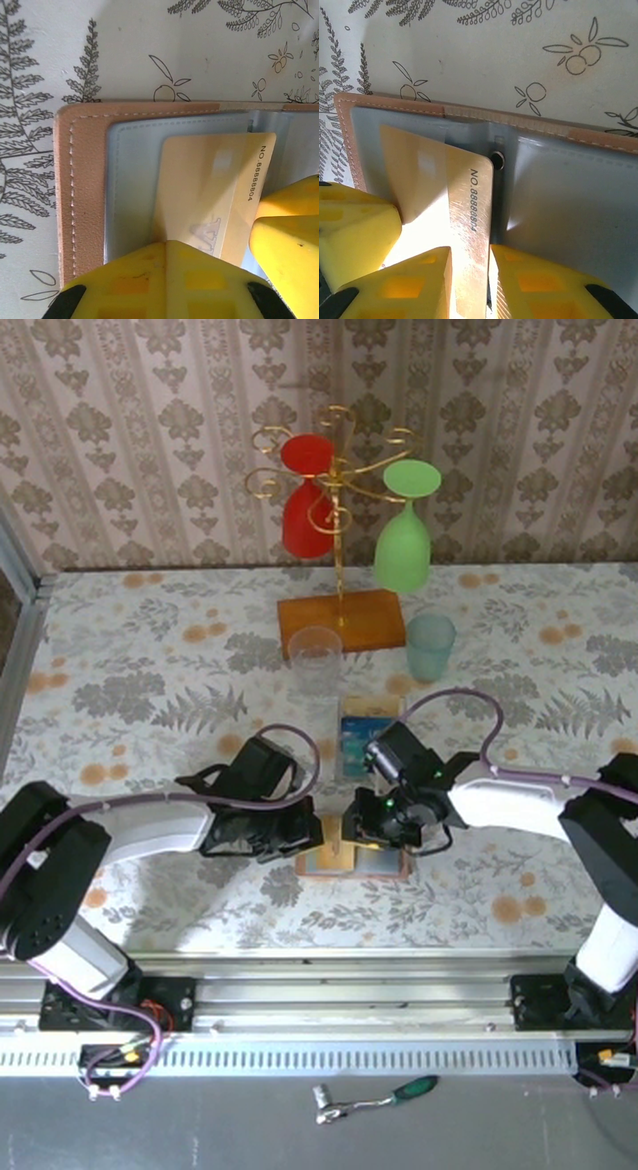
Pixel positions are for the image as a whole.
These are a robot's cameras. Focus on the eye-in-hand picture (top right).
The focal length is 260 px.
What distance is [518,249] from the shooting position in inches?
3.49

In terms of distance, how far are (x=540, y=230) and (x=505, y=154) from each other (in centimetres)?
2.6

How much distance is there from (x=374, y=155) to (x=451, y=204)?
45 mm

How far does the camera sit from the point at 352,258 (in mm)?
92

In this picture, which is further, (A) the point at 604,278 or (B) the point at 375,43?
(B) the point at 375,43

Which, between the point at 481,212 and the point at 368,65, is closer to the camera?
the point at 481,212

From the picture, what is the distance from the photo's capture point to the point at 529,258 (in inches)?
3.08

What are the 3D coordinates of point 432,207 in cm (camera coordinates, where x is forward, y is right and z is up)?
(10.3, -1.8, -1.9)

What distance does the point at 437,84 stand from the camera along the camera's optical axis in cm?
9.3

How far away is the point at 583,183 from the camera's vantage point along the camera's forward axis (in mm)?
68

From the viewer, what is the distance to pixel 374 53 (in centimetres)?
10.4

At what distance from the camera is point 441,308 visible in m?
0.062

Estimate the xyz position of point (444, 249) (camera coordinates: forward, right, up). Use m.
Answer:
(0.085, -0.011, -0.030)

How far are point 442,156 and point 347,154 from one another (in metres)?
0.070

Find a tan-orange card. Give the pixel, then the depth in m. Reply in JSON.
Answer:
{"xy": [427, 175], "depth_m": 0.098}

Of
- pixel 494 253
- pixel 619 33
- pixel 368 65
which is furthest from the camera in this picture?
pixel 368 65

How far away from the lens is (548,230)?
3.11 inches
